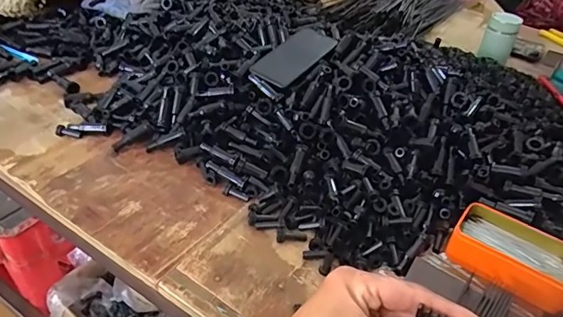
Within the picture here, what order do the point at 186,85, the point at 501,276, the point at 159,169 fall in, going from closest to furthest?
the point at 501,276 < the point at 159,169 < the point at 186,85

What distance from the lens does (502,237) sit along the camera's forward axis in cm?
59.2

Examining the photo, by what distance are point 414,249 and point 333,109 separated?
0.241m

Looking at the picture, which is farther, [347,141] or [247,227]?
[347,141]

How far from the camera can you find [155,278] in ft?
1.757

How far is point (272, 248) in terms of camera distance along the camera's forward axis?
0.579m

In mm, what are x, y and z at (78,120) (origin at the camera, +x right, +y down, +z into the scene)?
(-328, -61, 751)

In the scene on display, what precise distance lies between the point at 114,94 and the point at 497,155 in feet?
1.955

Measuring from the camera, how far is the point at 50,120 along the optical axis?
0.747 metres

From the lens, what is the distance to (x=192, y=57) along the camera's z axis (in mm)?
808

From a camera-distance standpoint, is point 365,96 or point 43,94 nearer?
point 365,96

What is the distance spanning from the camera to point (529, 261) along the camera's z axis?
56.8 cm

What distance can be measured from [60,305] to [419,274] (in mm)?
828

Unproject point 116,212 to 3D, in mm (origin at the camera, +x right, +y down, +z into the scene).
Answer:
(-215, 71, 606)

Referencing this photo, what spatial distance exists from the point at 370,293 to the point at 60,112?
0.651 m

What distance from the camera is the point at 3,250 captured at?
927 millimetres

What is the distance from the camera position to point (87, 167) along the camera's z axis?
669 mm

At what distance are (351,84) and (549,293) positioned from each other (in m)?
0.372

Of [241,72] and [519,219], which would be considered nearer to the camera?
[519,219]

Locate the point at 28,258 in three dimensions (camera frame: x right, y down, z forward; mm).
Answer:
(-520, 206, 957)

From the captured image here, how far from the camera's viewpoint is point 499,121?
69.0 cm

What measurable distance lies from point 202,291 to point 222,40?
461 mm

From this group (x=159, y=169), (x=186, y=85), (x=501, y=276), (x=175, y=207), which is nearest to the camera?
(x=501, y=276)
